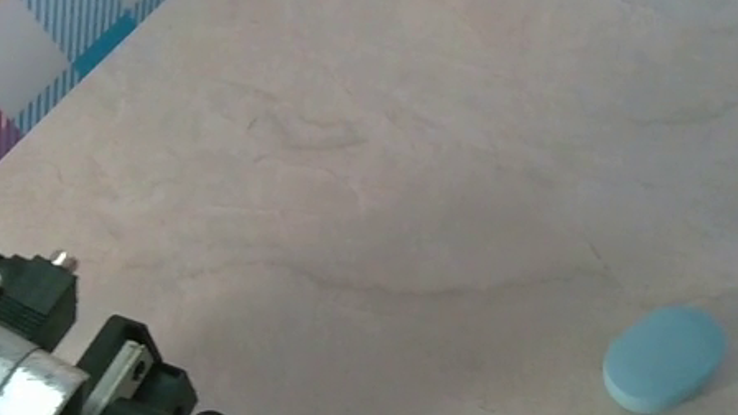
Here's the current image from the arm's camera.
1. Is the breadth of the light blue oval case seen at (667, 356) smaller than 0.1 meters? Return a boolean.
True
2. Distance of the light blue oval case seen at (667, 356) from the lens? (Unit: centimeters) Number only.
31.3
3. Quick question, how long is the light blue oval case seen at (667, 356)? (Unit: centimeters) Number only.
6.1
